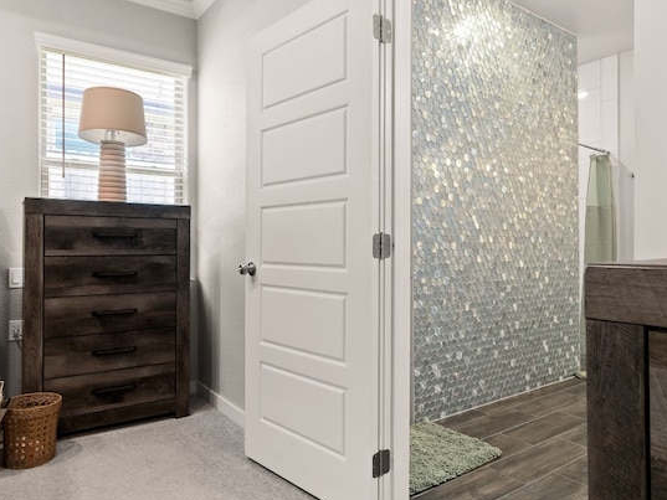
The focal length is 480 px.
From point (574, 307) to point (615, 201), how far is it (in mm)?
1102

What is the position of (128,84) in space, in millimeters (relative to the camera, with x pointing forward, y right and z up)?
(3174, -1372, 1106)

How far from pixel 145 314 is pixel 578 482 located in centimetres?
231

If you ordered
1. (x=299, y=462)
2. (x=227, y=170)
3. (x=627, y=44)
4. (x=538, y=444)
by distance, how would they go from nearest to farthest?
1. (x=299, y=462)
2. (x=538, y=444)
3. (x=227, y=170)
4. (x=627, y=44)

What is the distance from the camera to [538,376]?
3480 millimetres

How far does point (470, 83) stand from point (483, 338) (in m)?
1.61

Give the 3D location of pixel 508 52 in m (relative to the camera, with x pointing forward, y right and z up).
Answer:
(3.24, 1.17, 1.33)

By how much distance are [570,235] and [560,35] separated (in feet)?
4.97

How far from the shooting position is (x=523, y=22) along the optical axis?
3358 millimetres

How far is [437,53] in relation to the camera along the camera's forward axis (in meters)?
2.82

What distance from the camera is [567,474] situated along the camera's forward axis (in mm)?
2180

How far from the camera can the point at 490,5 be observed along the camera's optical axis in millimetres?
3116

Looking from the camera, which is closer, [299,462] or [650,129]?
[650,129]

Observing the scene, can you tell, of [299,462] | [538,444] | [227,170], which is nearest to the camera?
[299,462]

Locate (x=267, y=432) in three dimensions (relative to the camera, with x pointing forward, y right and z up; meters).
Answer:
(2.18, -0.30, -0.82)

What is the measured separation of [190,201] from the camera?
340 cm

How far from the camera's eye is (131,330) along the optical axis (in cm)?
268

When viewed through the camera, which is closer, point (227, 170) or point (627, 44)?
point (227, 170)

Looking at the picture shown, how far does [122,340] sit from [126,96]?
1.38 m

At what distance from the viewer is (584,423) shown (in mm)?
2793

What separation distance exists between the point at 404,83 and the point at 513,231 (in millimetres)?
1868

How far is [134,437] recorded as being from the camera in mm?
2526

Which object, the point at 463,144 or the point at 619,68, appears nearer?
the point at 463,144
